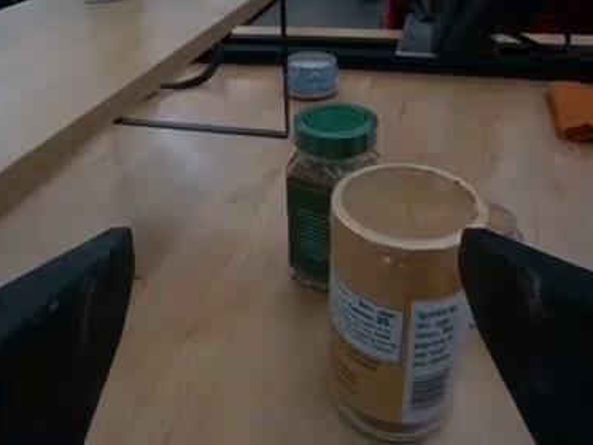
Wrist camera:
Prompt: Guess how far the green-capped jar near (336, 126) is from the lens.
A: 143 millimeters B: 75 millimeters C: 275 millimeters
Response: C: 275 millimeters

Prompt: How far is the fingertip position from the tan canister?
A: 63 millimeters B: 33 millimeters C: 118 millimeters D: 18 millimeters
Response: C: 118 millimeters

Prompt: Find the left/right offset of the green-capped jar relative to the tips of the gripper.
A: 34 millimeters right B: 34 millimeters left
Response: A: 34 millimeters right

